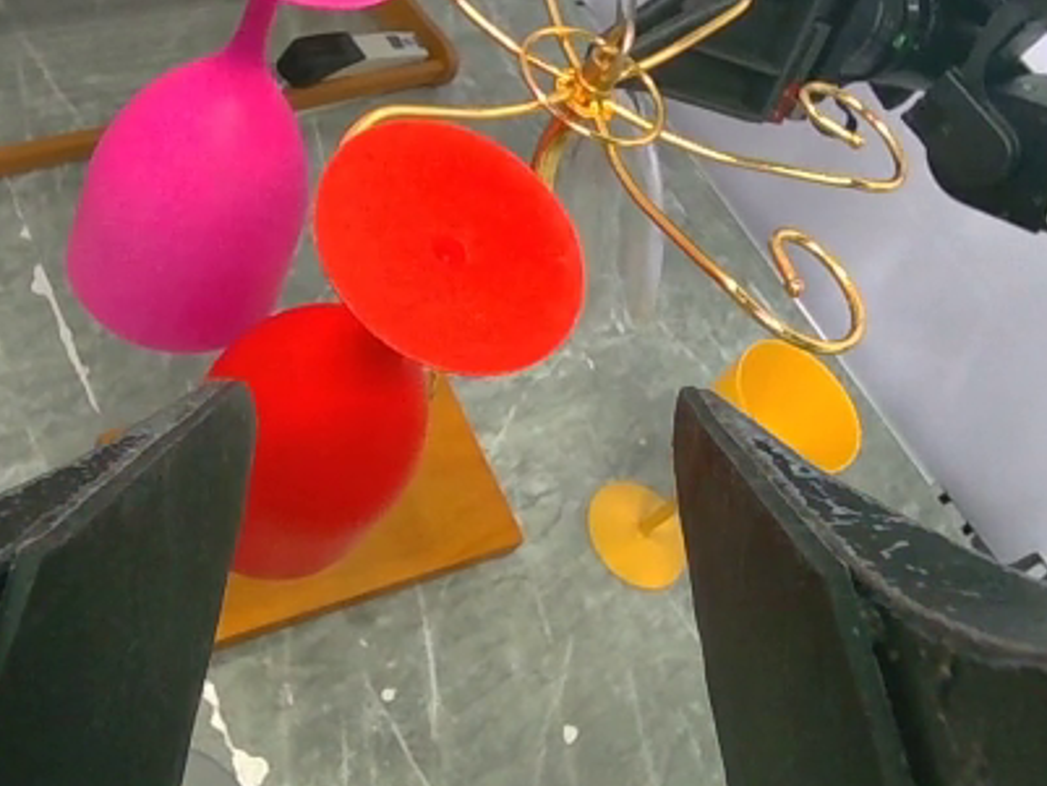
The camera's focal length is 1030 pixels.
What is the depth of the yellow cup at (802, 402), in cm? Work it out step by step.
Actual size: about 7.8 cm
Opposite edges: (743, 357), (859, 445)
Size in the image = sqrt((859 - 743)^2 + (445 - 357)^2) = 146 px
Depth = focal length * actual size / size in the image = 1030 * 7.8 / 146 = 55.0 cm
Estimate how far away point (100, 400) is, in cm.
54.9
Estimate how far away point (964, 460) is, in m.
0.869
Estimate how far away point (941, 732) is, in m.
0.069
